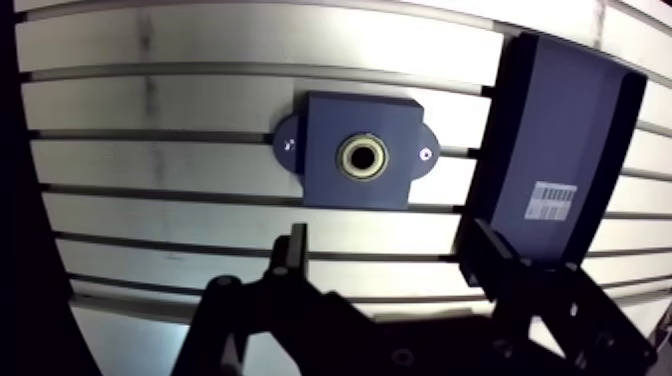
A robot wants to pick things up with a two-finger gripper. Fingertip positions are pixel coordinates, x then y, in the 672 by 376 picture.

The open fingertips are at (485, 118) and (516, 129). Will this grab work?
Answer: Yes

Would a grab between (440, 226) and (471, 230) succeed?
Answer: No

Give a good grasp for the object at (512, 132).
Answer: [[473, 126], [524, 135]]

